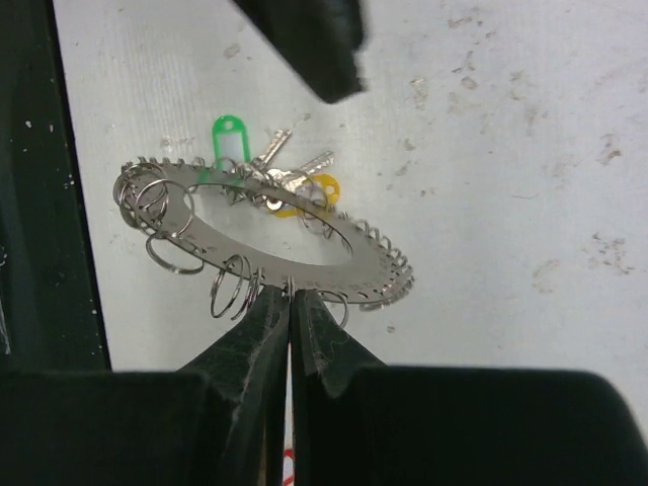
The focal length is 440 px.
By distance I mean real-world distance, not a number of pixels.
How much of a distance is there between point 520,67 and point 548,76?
0.019 m

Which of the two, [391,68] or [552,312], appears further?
[552,312]

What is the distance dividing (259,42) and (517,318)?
0.253 m

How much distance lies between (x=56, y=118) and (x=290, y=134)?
5.95 inches

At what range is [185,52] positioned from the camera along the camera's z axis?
0.897 feet

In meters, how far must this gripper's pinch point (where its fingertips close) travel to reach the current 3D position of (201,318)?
0.165

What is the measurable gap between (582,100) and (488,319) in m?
0.157

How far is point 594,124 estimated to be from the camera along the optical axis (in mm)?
299

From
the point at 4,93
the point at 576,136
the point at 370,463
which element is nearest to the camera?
the point at 370,463

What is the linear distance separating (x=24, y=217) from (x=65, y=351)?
0.309ft

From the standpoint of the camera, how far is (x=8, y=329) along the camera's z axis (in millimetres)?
282

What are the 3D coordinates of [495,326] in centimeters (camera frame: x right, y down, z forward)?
(11.8, 5.8, 31.0)

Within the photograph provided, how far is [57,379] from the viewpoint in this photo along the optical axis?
0.107 ft

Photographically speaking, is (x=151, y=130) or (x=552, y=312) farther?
(x=552, y=312)

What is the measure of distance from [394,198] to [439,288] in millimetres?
69

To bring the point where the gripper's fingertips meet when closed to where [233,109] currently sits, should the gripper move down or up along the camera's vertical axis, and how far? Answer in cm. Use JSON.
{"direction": "up", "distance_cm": 10.4}

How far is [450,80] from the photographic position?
0.288m

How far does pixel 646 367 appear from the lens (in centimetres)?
32.2

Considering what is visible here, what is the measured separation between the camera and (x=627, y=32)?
294 mm

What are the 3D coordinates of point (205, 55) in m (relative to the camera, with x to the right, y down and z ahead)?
(-0.076, -0.120, 0.274)

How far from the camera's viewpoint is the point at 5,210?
0.274m

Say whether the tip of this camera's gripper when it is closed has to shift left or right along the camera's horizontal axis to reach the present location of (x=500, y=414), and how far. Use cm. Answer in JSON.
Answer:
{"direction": "right", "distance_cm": 2.5}

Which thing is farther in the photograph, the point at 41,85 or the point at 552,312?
the point at 552,312

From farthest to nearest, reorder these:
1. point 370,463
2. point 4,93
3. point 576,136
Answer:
point 576,136 → point 4,93 → point 370,463

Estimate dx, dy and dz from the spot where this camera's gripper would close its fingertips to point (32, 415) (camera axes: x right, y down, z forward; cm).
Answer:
(-0.9, -0.5, -11.8)

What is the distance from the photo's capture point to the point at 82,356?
0.289 meters

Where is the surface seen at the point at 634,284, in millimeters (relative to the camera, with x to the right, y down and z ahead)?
(214, 28, 314)
